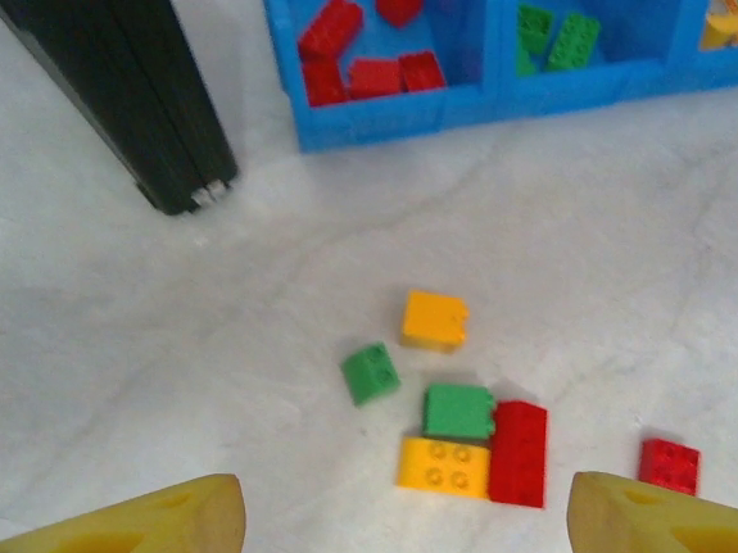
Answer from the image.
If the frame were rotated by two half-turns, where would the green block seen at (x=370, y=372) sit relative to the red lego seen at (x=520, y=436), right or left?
left

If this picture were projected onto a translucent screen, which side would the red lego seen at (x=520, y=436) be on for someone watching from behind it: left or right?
left

